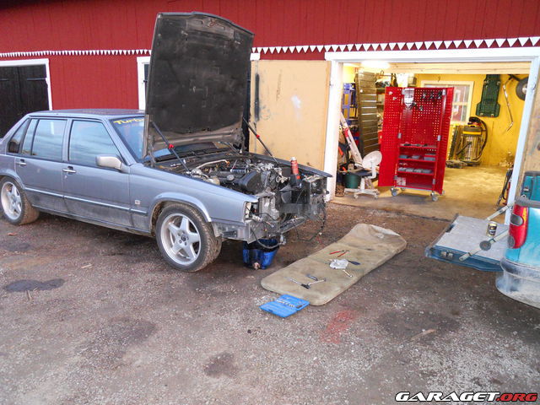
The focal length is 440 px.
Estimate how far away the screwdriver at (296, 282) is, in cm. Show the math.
Edges: (288, 279), (310, 287)
Real span across the view: about 20.1 cm
Span in pixels = sqrt((310 - 288)^2 + (287 - 279)^2) = 23 px
Depth = focal length * real span / span in pixels = 440 * 20.1 / 23 = 384.5 cm
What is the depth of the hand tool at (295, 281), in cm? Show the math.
Edges: (288, 279), (310, 286)
Real span across the view: about 19.9 cm
Span in pixels = sqrt((310 - 288)^2 + (286 - 279)^2) = 23 px
Depth = focal length * real span / span in pixels = 440 * 19.9 / 23 = 380.7 cm
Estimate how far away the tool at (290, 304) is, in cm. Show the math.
Edges: (276, 301), (307, 302)
Real span across the view: about 24.4 cm
Span in pixels = sqrt((307 - 276)^2 + (302 - 301)^2) = 31 px
Depth = focal length * real span / span in pixels = 440 * 24.4 / 31 = 346.3 cm
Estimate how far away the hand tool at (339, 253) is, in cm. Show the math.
Edges: (329, 254), (348, 251)
Real span across the view: about 19.7 cm
Span in pixels = sqrt((348 - 329)^2 + (254 - 251)^2) = 19 px
Depth = focal length * real span / span in pixels = 440 * 19.7 / 19 = 456.2 cm
